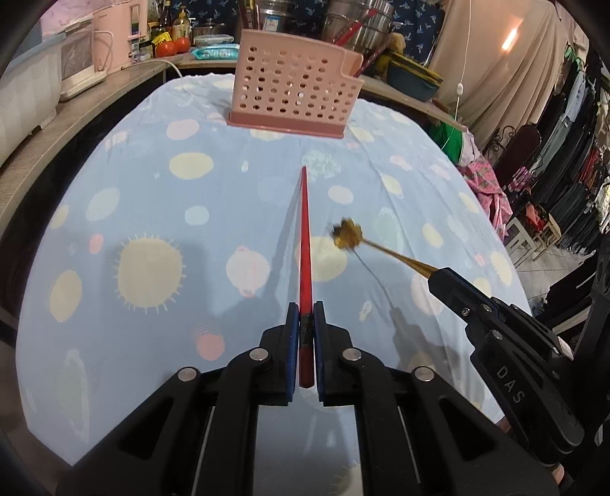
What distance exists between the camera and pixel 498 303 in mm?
120

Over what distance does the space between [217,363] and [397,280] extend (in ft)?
0.56

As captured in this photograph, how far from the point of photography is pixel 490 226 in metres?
0.34

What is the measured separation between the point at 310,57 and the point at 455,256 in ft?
1.03

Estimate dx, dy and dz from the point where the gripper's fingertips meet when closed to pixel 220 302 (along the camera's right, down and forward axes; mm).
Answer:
(-62, 5, 29)

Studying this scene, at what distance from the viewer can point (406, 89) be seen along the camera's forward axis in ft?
2.26

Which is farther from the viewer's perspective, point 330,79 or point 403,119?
point 403,119

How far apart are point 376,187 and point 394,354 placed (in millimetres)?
202

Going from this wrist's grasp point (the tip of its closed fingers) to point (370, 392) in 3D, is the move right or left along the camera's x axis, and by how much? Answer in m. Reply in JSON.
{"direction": "right", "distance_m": 0.019}

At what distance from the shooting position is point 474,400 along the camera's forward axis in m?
0.15

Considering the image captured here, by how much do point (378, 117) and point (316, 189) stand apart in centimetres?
36.4

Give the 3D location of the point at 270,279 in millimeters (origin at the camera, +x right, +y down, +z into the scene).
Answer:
(-28, 25, 180)

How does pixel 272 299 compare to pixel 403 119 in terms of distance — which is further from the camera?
pixel 403 119

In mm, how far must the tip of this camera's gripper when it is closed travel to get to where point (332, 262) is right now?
79

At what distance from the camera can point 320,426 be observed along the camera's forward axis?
0.408 feet

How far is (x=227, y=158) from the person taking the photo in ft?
0.82

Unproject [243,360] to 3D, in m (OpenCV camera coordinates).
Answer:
(-0.022, 0.039, 0.072)

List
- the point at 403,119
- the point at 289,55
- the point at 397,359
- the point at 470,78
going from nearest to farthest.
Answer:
the point at 397,359 → the point at 289,55 → the point at 403,119 → the point at 470,78

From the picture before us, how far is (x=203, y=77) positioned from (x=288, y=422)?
647 millimetres

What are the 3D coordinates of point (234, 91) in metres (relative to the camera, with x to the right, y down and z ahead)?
(-0.096, -0.211, 0.256)

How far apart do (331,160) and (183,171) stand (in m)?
0.18

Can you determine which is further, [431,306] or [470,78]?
[470,78]

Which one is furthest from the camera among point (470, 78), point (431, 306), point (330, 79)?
point (470, 78)

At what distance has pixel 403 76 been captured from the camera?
25.61 inches

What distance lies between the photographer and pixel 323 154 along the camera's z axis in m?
0.30

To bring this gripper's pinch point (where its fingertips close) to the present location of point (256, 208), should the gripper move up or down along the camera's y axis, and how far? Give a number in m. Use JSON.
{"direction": "up", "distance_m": 0.071}

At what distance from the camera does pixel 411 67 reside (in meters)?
0.60
